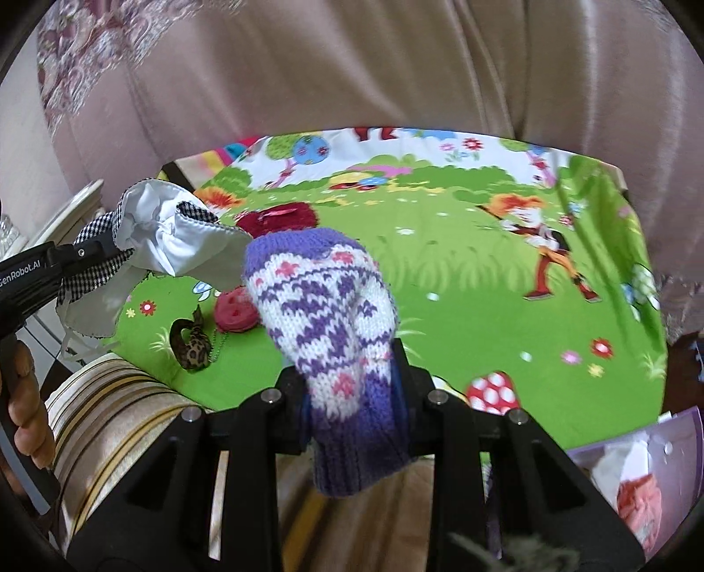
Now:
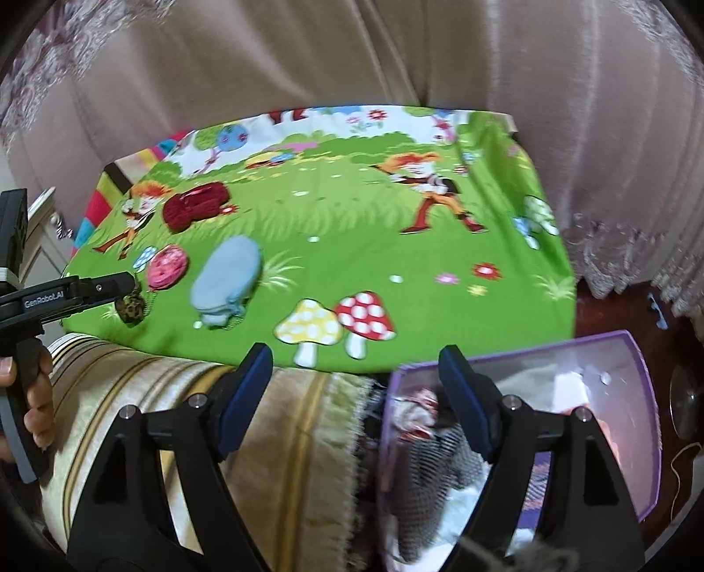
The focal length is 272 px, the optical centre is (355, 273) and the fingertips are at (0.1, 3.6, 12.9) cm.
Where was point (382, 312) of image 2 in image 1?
[513, 397]
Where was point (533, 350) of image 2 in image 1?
[629, 431]
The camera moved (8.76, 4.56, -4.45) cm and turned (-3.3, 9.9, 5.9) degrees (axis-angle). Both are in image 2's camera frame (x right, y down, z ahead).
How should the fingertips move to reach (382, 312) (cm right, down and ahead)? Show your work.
Match in image 1: (513, 397)
Lens distortion: too large to triangulate
Depth ≈ 26.2 cm
Right of the camera = (x - centre x) × depth / focal length = (382 - 355) × 26.2 / 272 = 2.6 cm
Down from the camera = (y - centre y) × depth / focal length = (312 - 273) × 26.2 / 272 = 3.8 cm
From the fingertips = (right, down, depth) - fingertips = (2.6, 3.8, 26.2) - (0.1, 3.6, 12.9) = (2.5, 0.2, 13.3) cm
Would closing now pinch that exact spot? no
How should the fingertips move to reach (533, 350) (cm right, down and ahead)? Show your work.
Match in image 1: (629, 431)
Lens distortion: too large to triangulate
Depth ≈ 20.8 cm
Right of the camera ≈ 16.6 cm
Down from the camera ≈ 7.2 cm
From the fingertips = (right, down, depth) - fingertips = (16.6, 7.2, 20.8) - (0.1, 3.6, 12.9) = (16.5, 3.6, 7.9) cm
Would closing now pinch that exact spot? no
